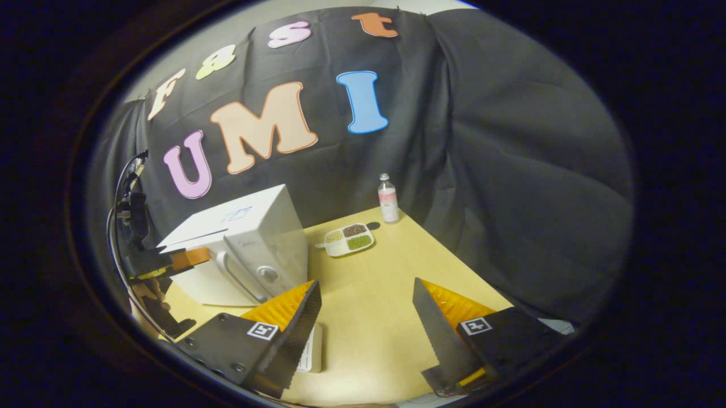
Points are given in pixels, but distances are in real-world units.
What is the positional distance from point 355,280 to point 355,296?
0.054 metres

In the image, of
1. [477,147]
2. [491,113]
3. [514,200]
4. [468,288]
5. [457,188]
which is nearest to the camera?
[468,288]

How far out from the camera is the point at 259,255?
283 millimetres

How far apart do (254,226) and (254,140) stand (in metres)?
0.434

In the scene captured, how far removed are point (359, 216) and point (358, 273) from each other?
31.9 centimetres

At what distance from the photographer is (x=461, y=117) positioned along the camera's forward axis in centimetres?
59.2

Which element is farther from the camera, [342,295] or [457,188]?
[457,188]

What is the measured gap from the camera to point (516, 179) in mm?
486

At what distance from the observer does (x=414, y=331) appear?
0.254 metres

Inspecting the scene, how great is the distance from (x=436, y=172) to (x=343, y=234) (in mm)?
523

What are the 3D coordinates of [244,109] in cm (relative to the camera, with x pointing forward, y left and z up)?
(43.8, 41.2, 39.9)

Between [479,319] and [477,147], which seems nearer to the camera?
[479,319]

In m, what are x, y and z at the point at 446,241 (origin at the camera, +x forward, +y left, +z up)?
(0.897, -0.457, -0.192)

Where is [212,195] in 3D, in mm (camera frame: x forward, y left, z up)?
(550, 608, 66)

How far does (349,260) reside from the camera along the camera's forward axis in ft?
1.619

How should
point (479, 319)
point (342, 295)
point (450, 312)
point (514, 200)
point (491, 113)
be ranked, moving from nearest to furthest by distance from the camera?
point (479, 319) < point (450, 312) < point (342, 295) < point (491, 113) < point (514, 200)

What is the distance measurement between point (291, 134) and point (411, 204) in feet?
1.950

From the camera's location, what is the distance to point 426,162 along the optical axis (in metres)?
0.729

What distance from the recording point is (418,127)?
2.101ft

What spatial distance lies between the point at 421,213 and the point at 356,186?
1.175ft

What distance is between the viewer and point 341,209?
28.66 inches

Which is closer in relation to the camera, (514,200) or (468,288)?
(468,288)

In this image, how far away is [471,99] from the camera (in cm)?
50.1
